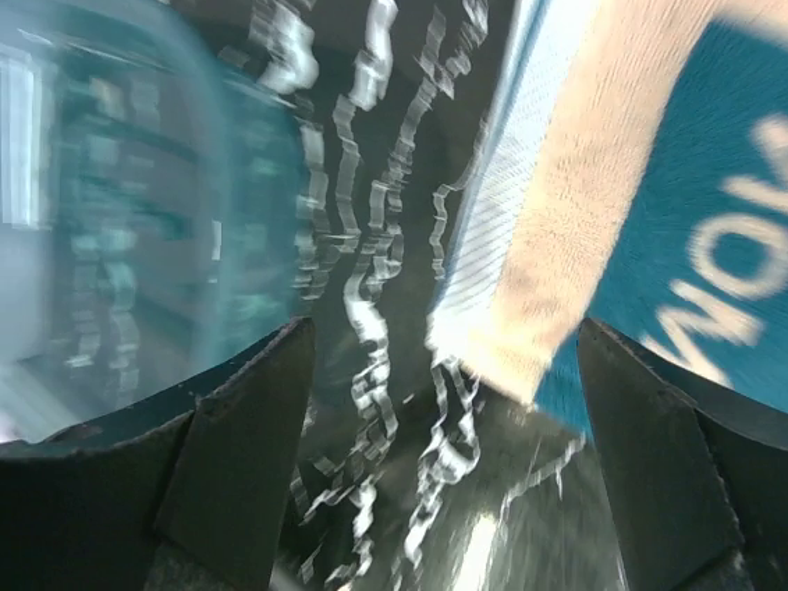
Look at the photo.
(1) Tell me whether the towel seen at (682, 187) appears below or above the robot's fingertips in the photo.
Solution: In the photo, the towel seen at (682, 187) is above the robot's fingertips.
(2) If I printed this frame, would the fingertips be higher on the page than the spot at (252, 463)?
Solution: Yes.
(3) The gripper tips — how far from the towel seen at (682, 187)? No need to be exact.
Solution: 4 inches from the fingertips.
